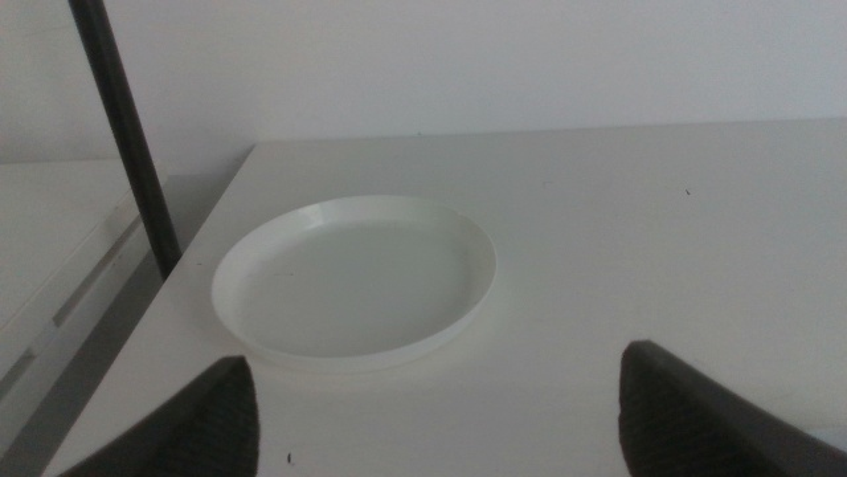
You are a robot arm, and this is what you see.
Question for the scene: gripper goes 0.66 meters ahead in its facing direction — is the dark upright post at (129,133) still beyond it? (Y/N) N.
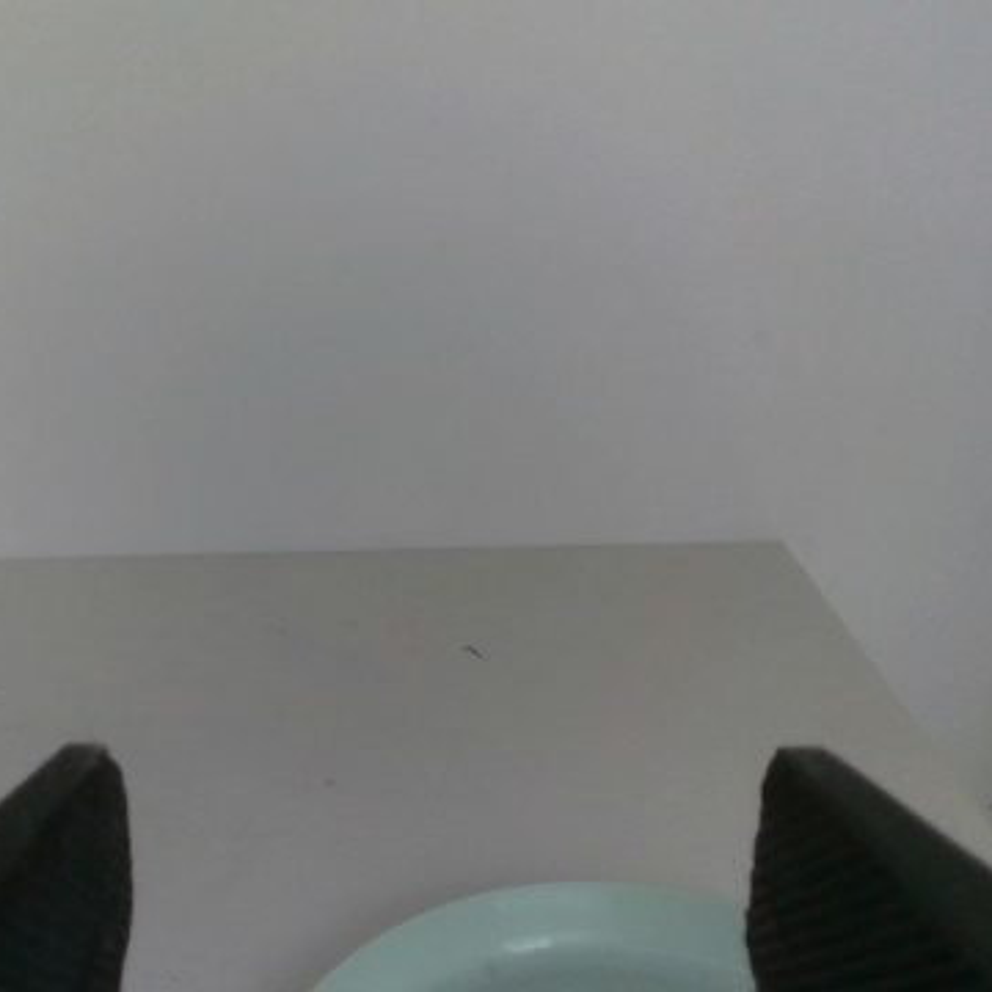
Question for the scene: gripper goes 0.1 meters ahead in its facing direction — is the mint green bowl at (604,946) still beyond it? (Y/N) Y.
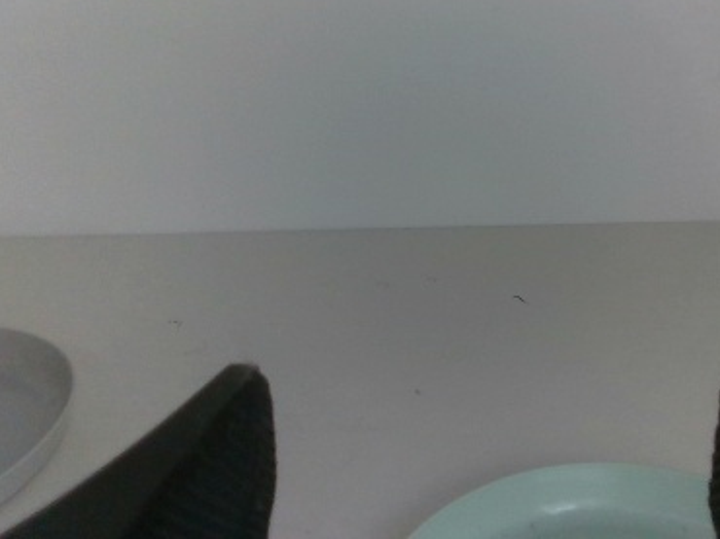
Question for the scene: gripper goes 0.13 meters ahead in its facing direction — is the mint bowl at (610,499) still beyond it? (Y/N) Y.
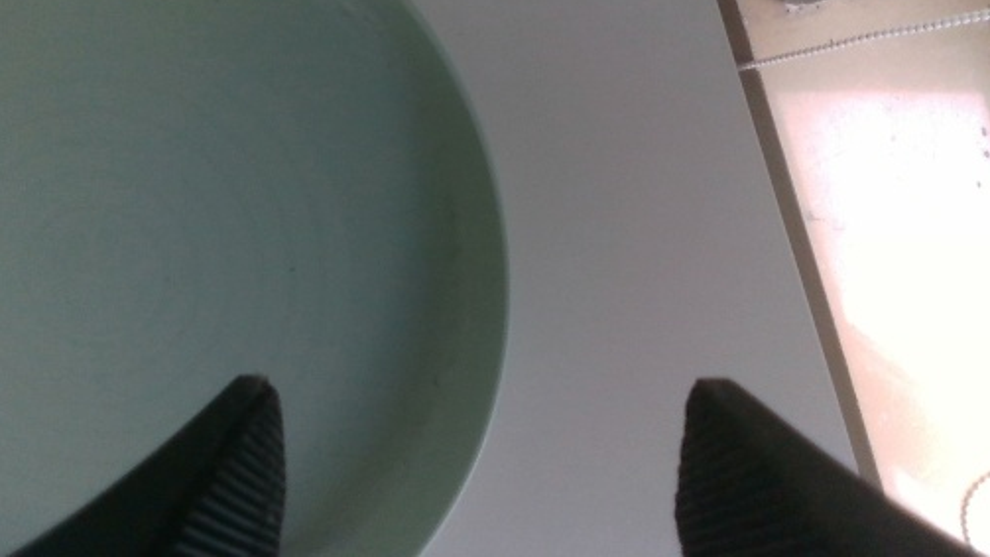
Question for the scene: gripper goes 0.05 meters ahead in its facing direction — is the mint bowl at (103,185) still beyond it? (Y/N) Y.
